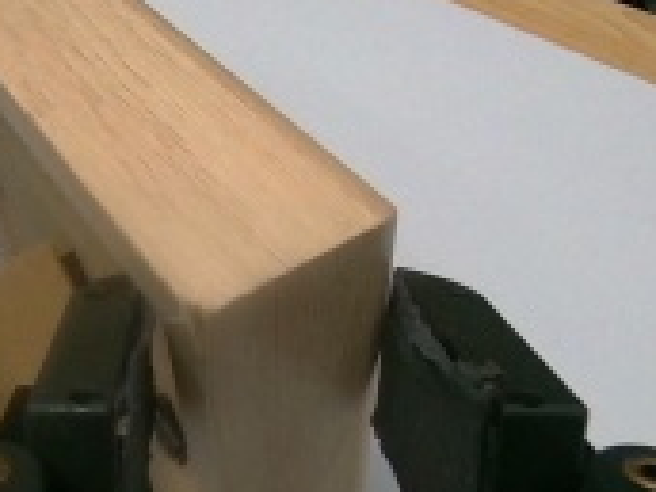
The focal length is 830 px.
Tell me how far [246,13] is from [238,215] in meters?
0.318

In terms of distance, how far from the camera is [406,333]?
3.65 inches

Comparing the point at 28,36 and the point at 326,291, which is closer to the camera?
the point at 326,291

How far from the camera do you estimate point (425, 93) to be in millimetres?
343

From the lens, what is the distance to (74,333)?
0.080 meters

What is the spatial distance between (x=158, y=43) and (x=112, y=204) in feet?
0.121

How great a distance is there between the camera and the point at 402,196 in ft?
0.961

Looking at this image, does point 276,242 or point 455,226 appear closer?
point 276,242

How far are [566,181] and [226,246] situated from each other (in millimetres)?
240

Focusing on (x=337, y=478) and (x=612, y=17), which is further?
(x=612, y=17)

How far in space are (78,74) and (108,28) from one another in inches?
0.65

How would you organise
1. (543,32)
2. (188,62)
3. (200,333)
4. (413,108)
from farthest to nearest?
1. (543,32)
2. (413,108)
3. (188,62)
4. (200,333)

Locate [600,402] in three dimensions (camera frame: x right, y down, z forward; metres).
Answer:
(0.071, 0.042, 0.232)

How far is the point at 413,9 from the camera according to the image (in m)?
0.397

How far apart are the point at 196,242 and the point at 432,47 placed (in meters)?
0.304

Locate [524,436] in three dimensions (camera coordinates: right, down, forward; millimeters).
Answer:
(17, 17, 74)

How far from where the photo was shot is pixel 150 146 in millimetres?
95

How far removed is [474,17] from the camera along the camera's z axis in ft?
1.298

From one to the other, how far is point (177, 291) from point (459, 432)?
0.030m

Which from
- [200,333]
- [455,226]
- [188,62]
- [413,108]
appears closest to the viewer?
[200,333]

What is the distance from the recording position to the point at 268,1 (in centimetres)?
39.7

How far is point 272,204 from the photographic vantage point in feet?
0.290

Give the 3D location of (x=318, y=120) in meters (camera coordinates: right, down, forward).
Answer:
(-0.005, -0.048, 0.324)
